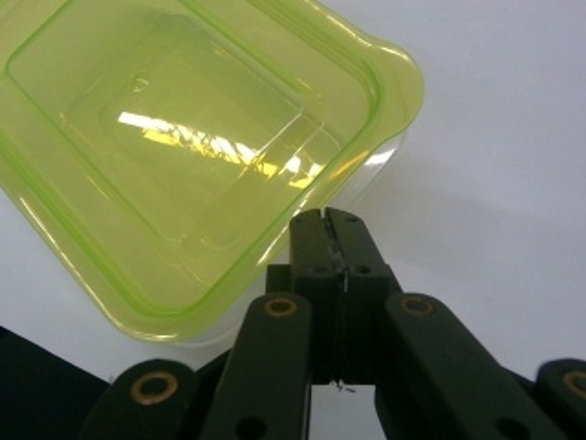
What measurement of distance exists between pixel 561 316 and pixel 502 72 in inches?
4.19

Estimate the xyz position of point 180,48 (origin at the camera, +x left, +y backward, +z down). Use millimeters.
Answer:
(57, -200, -87)

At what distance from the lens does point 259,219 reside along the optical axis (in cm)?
18.0

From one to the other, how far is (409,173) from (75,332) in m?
0.16

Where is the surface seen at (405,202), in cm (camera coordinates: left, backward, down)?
(-4.8, -17.1, -0.7)

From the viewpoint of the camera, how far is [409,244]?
168mm

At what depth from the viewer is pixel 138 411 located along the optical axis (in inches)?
2.00

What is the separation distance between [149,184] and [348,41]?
0.375 feet

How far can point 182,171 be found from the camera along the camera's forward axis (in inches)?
7.39

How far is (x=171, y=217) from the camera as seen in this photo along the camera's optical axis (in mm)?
184

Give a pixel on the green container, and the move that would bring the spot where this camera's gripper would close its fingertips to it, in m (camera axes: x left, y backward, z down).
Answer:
[167, 156], offset (0.068, -0.077, -0.037)

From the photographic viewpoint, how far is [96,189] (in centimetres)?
19.1

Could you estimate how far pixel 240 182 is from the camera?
184 mm

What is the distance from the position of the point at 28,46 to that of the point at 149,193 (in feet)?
0.36

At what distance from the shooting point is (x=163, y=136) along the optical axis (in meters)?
0.19
